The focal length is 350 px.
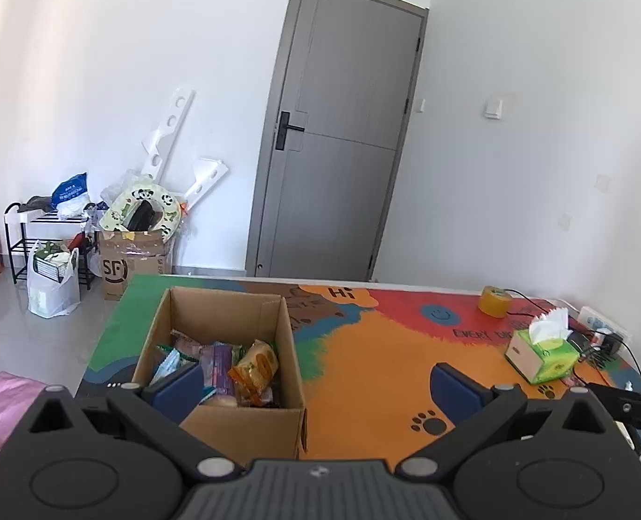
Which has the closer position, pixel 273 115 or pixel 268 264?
pixel 273 115

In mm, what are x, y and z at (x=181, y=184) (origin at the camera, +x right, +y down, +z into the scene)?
(-798, -443, 1864)

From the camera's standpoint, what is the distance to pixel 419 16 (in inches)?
69.20

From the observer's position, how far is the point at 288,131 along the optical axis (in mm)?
1907

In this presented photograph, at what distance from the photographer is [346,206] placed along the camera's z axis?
2.173 meters

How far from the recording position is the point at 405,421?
399mm

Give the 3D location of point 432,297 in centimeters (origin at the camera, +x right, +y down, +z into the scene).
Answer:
(26.1, 8.7, 78.2)

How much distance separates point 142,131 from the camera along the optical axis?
168.3 cm

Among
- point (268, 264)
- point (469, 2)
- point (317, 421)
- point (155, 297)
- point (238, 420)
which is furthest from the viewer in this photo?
point (268, 264)

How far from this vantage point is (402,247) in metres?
2.013

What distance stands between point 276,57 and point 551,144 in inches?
58.19

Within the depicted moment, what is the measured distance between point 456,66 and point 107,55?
6.271ft

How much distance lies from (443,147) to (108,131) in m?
1.839

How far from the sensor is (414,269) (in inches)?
73.60

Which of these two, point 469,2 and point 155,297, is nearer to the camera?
point 155,297

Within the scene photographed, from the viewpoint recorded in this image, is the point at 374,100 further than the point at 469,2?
Yes

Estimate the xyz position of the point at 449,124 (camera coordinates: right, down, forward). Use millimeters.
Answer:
(660, -705, 1604)

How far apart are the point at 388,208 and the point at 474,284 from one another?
3.212 feet

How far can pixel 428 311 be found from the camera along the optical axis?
27.91 inches

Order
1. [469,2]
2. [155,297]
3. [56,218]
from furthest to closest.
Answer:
1. [56,218]
2. [469,2]
3. [155,297]

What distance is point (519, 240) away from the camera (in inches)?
44.92

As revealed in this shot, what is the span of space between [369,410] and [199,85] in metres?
1.869

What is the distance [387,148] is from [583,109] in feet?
4.444
